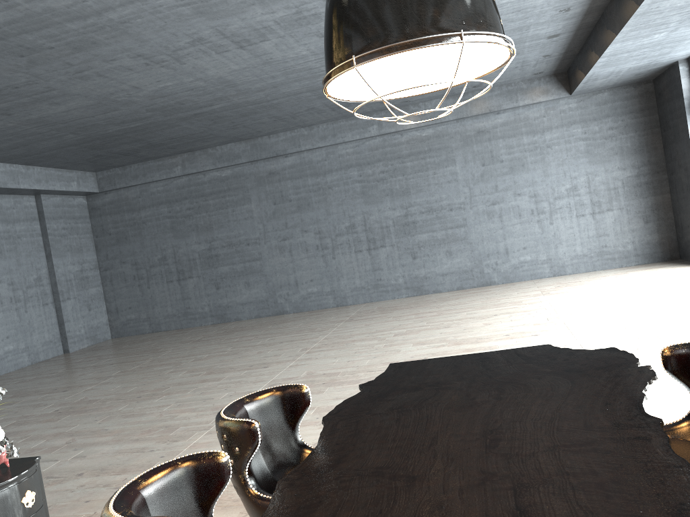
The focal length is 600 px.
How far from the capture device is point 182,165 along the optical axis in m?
14.8

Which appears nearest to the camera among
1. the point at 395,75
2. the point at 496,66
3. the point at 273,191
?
the point at 496,66

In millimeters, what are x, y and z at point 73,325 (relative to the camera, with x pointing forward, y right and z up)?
(14459, -6563, -1769)

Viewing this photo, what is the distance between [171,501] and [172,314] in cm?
1413

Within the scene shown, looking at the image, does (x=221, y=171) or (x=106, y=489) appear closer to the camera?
(x=106, y=489)

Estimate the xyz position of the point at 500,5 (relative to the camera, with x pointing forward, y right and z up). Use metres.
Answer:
(7.88, 2.05, 3.26)

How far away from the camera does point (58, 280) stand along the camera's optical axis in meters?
14.2

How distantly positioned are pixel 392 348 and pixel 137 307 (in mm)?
9344

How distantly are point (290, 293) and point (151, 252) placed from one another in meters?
3.84

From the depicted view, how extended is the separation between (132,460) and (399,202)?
952cm

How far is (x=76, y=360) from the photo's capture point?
12.7 m

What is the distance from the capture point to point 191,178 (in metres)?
15.0

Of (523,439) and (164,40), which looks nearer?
(523,439)

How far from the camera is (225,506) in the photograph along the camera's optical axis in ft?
13.4

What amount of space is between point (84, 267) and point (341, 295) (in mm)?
6617

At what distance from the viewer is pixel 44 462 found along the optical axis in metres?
5.81

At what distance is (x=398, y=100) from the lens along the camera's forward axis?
42.0 ft

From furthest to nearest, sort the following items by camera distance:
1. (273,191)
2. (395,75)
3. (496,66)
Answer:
1. (273,191)
2. (395,75)
3. (496,66)

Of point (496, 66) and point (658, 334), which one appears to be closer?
point (496, 66)

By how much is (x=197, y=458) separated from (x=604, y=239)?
41.4 feet

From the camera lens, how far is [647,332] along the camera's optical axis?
6.89m

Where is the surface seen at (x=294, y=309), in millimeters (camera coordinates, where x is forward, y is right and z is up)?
(14599, -1243, -1407)

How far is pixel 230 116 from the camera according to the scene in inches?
460
